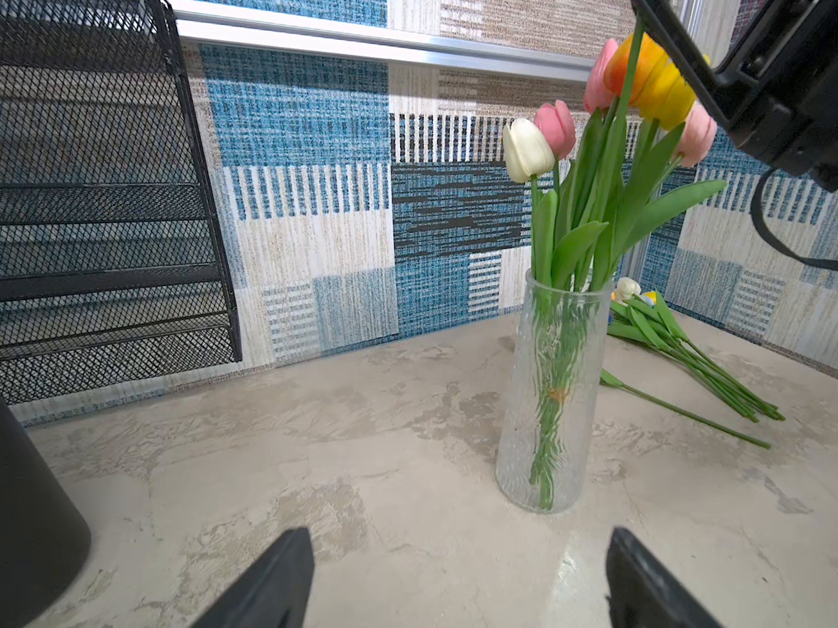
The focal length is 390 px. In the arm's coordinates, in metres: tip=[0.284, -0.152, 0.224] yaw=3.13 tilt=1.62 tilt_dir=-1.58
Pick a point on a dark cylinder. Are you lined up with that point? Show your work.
Dark cylinder: at (4, 528)
Spot straight below the gripper: below the picture
Error right in the picture ≈ -0.285 m
Error up in the picture ≈ 0.117 m
Picture right, in the arm's axes = (cos(yaw), sin(yaw)) = (cos(3.13), sin(3.13)) = (-1.000, 0.012)
Picture up, in the arm's axes = (-sin(yaw), cos(yaw)) = (-0.012, -1.000)
Move = error right * picture right + error up * picture up = -0.285 * (-1.000, 0.012) + 0.117 * (-0.012, -1.000) = (0.284, -0.120) m
New position = tip + move = (0.284, -0.152) + (0.284, -0.120) = (0.568, -0.272) m
Length of the move = sqrt(0.284^2 + (-0.120)^2) = 0.308 m
Lined up (within 0.02 m)? 0.308 >= 0.02, so no
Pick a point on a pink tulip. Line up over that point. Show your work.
Pink tulip: at (552, 118)
Spot straight below the gripper: below the picture
Error right in the picture ≈ 0.075 m
Error up in the picture ≈ 0.263 m
Picture right, in the arm's axes = (cos(yaw), sin(yaw)) = (cos(3.13), sin(3.13)) = (-1.000, 0.012)
Picture up, in the arm's axes = (-sin(yaw), cos(yaw)) = (-0.012, -1.000)
Move = error right * picture right + error up * picture up = 0.075 * (-1.000, 0.012) + 0.263 * (-0.012, -1.000) = (-0.078, -0.262) m
New position = tip + move = (0.284, -0.152) + (-0.078, -0.262) = (0.206, -0.414) m
Length of the move = sqrt((-0.078)^2 + (-0.262)^2) = 0.273 m
Lined up before the move (within 0.02 m)? 0.273 >= 0.02, so no
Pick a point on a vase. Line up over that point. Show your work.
Vase: at (564, 318)
Spot straight below the gripper: below the picture
Error right in the picture ≈ 0.083 m
Error up in the picture ≈ 0.197 m
Picture right, in the arm's axes = (cos(yaw), sin(yaw)) = (cos(3.13), sin(3.13)) = (-1.000, 0.012)
Picture up, in the arm's axes = (-sin(yaw), cos(yaw)) = (-0.012, -1.000)
Move = error right * picture right + error up * picture up = 0.083 * (-1.000, 0.012) + 0.197 * (-0.012, -1.000) = (-0.085, -0.196) m
New position = tip + move = (0.284, -0.152) + (-0.085, -0.196) = (0.199, -0.348) m
Length of the move = sqrt((-0.085)^2 + (-0.196)^2) = 0.214 m
Lined up before the move (within 0.02 m)? 0.214 >= 0.02, so no
